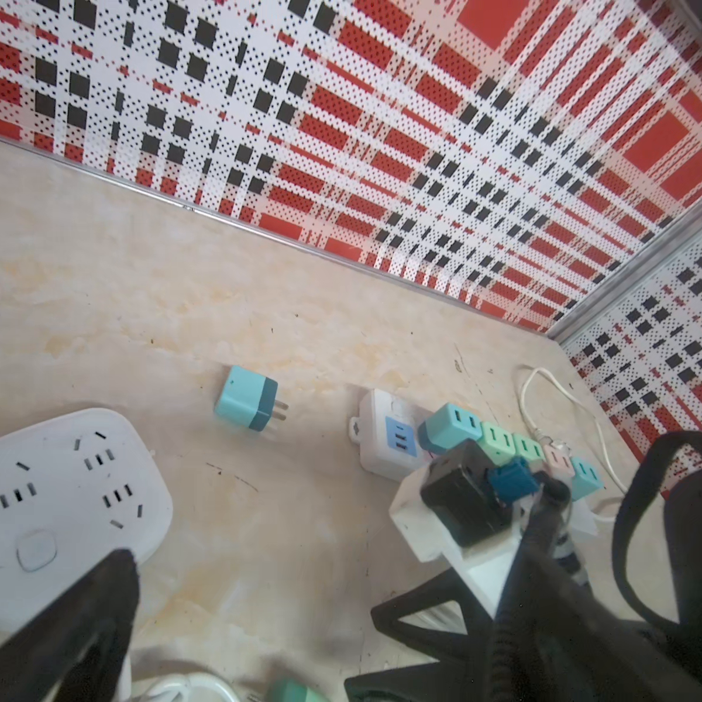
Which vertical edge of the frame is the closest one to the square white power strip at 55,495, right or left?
left

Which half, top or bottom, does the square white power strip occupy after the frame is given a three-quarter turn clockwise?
bottom

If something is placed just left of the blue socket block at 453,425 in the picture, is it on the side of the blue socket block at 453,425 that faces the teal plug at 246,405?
yes

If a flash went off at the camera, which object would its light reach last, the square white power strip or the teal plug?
the teal plug

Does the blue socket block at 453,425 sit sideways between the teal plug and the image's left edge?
no

